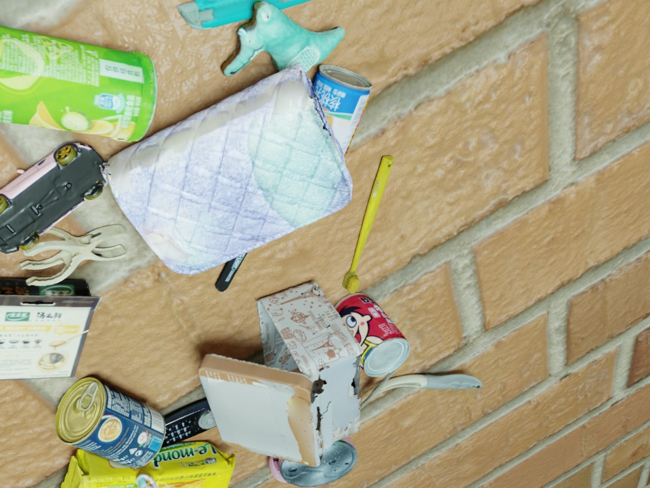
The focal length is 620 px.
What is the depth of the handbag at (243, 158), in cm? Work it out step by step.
Endpoints: (133, 227), (331, 128)
Actual size: about 19.7 cm
Apparent size = sqrt((331 - 133)^2 + (227 - 128)^2) = 221 px
Depth = focal length * actual size / apparent size = 620 * 19.7 / 221 = 55.3 cm
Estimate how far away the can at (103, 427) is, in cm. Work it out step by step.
Endpoints: (58, 404), (162, 444)
Actual size: about 13.0 cm
Apparent size = sqrt((162 - 58)^2 + (444 - 404)^2) = 111 px
Depth = focal length * actual size / apparent size = 620 * 13.0 / 111 = 72.6 cm
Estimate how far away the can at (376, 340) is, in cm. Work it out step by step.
Endpoints: (357, 293), (392, 372)
Actual size: about 11.1 cm
Apparent size = sqrt((392 - 357)^2 + (372 - 293)^2) = 86 px
Depth = focal length * actual size / apparent size = 620 * 11.1 / 86 = 80.0 cm
